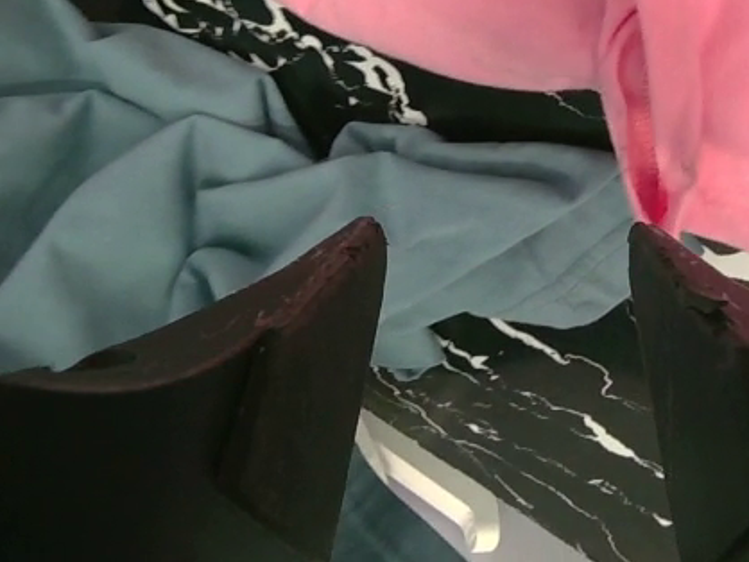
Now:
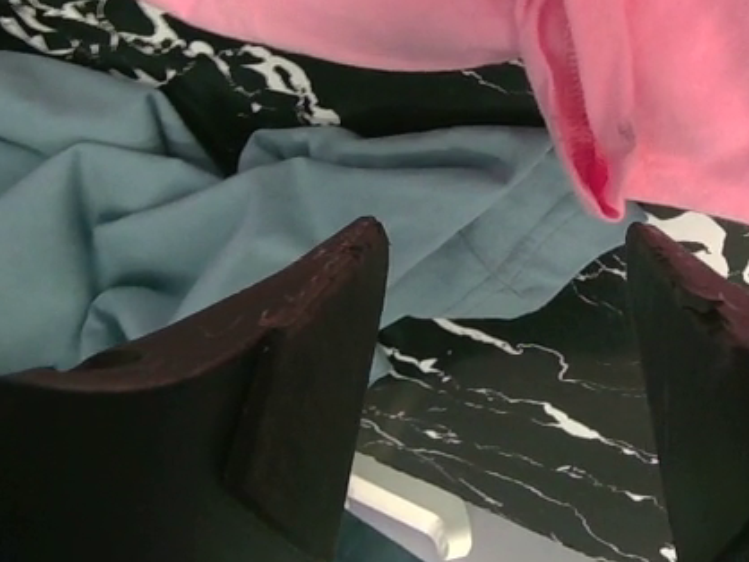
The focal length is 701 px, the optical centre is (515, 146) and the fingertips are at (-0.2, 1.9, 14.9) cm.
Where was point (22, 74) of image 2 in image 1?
[156, 47]
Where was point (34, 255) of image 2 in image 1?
[145, 209]
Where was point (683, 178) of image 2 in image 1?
[739, 217]
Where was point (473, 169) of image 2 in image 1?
[545, 183]
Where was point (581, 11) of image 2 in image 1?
[659, 52]
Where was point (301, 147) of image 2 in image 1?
[389, 143]
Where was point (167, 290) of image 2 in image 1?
[253, 257]
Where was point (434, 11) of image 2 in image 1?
[526, 37]
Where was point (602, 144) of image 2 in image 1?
[665, 177]
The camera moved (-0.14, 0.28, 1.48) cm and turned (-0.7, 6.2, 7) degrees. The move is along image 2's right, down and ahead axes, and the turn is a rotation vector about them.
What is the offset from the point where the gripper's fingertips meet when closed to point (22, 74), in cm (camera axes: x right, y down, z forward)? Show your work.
Same point in image 1: (156, 47)
Lens distortion: too large to triangulate
Depth: about 27.6 cm
Right of the camera: about -19.7 cm
Down from the camera: about -2.9 cm
Offset = (right, down, depth) - fingertips = (-19.7, -2.9, 27.6) - (-0.2, 1.9, 14.9) = (-19.5, -4.8, 12.7) cm
Would closing now pinch that exact spot? no
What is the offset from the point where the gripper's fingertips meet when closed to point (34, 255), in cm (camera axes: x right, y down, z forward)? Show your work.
Same point in image 1: (145, 209)
Lens distortion: small, but there's too little parallax to triangulate reliably
Depth: about 26.9 cm
Right of the camera: about -18.7 cm
Down from the camera: about 4.2 cm
Offset = (right, down, depth) - fingertips = (-18.7, 4.2, 26.9) - (-0.2, 1.9, 14.9) = (-18.5, 2.3, 12.0) cm
Would closing now pinch that exact spot? no
